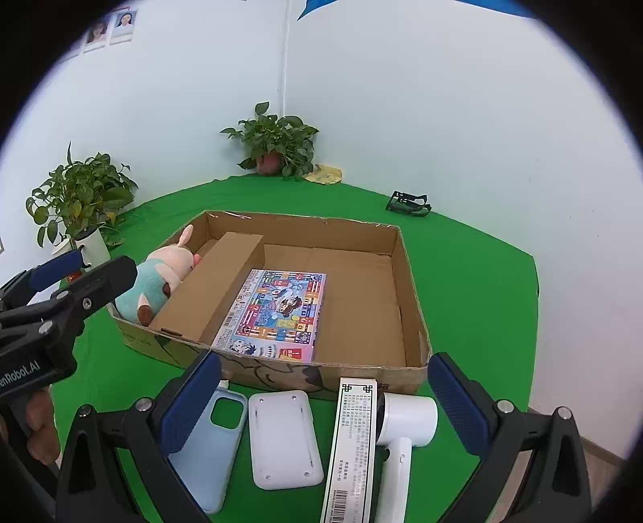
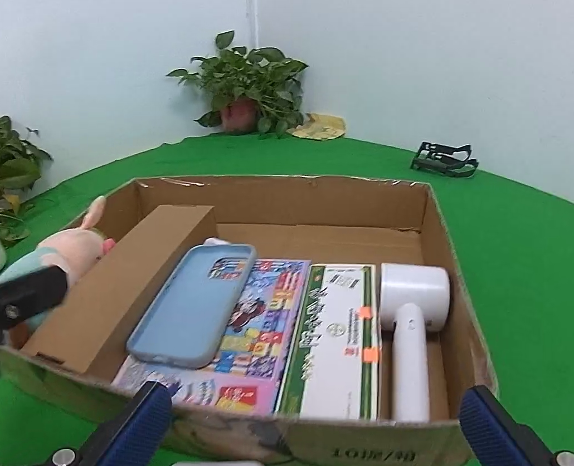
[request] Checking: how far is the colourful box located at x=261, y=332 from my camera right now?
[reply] Approximately 23.8 centimeters
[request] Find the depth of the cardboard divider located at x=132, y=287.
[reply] Approximately 26.9 centimeters
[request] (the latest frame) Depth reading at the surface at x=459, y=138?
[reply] Approximately 80.6 centimeters
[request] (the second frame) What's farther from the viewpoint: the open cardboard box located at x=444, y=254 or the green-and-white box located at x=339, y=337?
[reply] The open cardboard box
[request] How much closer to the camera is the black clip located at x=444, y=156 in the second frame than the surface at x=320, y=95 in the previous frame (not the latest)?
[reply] 28.1 centimeters
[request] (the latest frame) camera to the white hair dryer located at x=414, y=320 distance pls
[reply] Approximately 22.2 centimeters
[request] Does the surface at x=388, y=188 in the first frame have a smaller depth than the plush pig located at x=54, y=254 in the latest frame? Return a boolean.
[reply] False
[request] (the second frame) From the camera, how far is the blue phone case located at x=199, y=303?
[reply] Approximately 26.8 centimeters
